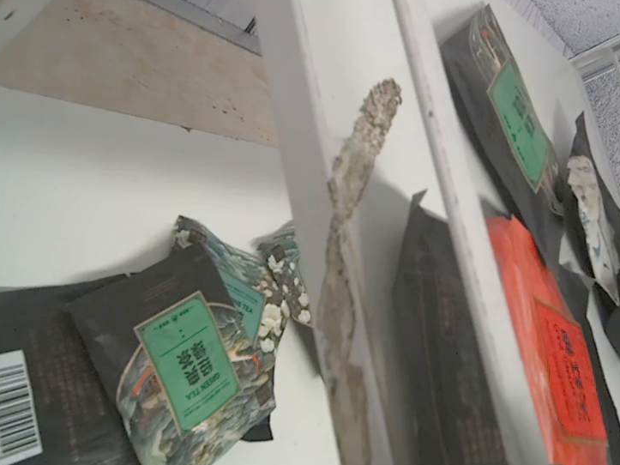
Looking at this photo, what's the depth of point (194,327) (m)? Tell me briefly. Approximately 0.275 m.
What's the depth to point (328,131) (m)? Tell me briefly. Roughly 0.116 m.
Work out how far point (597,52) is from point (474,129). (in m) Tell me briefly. About 0.779 m, straight-line.
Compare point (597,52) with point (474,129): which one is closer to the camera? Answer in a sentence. Point (474,129) sits closer.
